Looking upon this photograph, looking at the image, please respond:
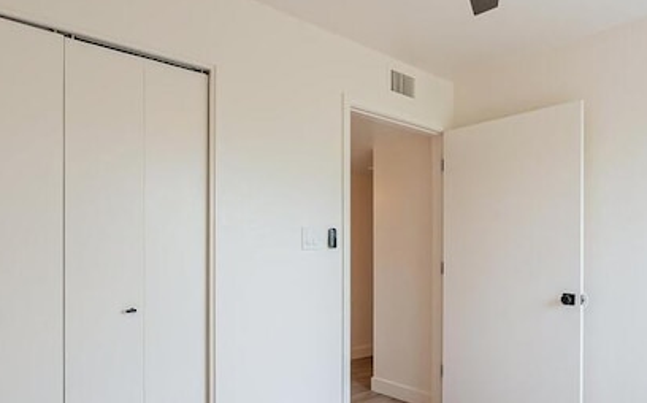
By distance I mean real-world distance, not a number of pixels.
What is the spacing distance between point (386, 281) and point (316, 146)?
5.63 feet

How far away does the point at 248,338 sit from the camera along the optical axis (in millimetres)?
2330

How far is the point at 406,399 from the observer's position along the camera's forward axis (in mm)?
3622

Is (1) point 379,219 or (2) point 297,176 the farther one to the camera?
(1) point 379,219

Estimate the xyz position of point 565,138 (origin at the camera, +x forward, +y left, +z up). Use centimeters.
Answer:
(273, -142, 36)

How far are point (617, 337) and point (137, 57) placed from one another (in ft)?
9.37

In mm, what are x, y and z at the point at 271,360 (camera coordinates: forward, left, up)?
(2407, 268, -839)

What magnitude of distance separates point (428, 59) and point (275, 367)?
2.17 metres

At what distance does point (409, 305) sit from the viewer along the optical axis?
146 inches

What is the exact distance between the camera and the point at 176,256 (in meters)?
2.17

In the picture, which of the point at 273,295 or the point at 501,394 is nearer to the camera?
the point at 273,295

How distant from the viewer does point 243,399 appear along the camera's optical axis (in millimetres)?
2286

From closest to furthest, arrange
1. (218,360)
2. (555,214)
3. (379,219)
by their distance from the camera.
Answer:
1. (218,360)
2. (555,214)
3. (379,219)

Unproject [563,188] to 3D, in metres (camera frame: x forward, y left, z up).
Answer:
(2.72, -1.41, 0.07)

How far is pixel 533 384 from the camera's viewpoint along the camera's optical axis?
8.98 ft

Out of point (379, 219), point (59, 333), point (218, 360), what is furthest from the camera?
point (379, 219)

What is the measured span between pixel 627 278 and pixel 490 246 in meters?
0.78

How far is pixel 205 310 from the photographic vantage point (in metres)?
2.24

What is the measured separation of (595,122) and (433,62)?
3.55ft

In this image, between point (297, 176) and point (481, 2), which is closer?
point (481, 2)

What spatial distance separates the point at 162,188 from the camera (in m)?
2.15

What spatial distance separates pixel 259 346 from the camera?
236 cm

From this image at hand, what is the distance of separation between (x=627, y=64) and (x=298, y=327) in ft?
7.65
